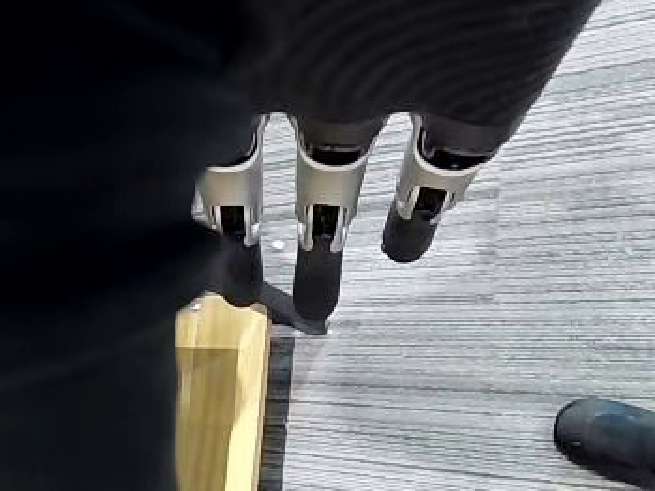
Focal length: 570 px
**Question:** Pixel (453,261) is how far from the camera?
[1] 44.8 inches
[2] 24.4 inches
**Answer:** [2] 24.4 inches

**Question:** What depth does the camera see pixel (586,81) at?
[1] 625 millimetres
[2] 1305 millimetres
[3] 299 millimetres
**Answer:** [1] 625 millimetres

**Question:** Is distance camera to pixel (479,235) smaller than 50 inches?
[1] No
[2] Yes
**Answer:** [2] Yes

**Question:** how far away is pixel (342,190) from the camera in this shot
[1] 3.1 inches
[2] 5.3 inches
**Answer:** [2] 5.3 inches

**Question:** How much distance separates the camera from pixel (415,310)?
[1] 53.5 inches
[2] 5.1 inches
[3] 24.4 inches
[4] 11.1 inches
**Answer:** [3] 24.4 inches

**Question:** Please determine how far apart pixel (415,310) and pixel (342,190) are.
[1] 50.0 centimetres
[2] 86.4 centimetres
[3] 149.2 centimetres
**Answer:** [1] 50.0 centimetres

